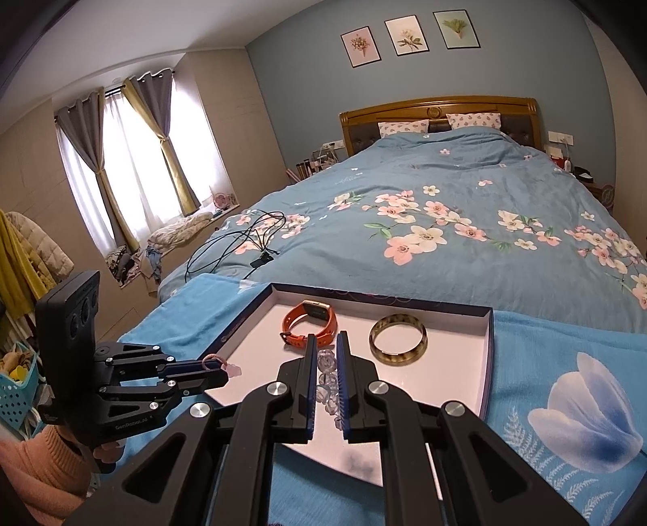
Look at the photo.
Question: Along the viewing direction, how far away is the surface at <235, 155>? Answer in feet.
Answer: The surface at <235, 155> sits about 7.3 ft away.

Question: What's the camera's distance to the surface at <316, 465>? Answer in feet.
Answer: Around 0.5 ft.

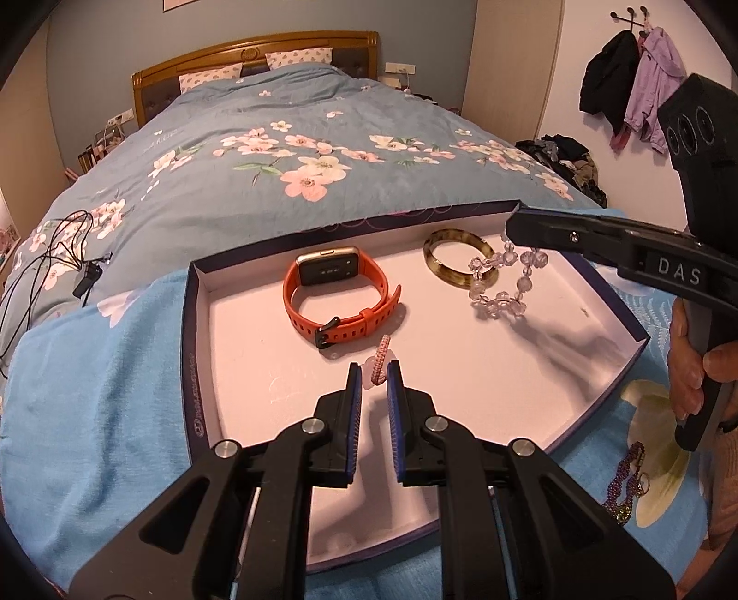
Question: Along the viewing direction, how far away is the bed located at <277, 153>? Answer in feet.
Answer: The bed located at <277, 153> sits about 1.5 ft away.

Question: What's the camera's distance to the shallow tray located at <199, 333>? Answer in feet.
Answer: Around 0.5 ft.

